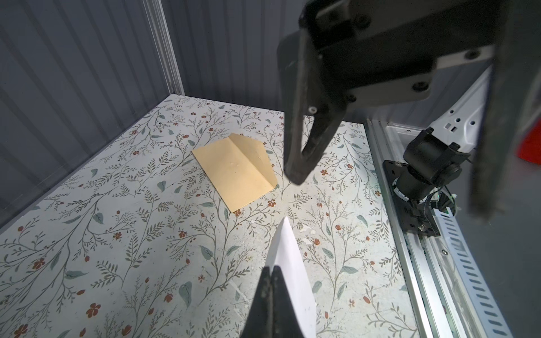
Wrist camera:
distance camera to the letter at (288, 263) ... 11.2 cm
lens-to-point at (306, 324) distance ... 11.0 cm
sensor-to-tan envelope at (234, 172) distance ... 46.2 cm
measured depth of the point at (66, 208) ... 37.4 cm
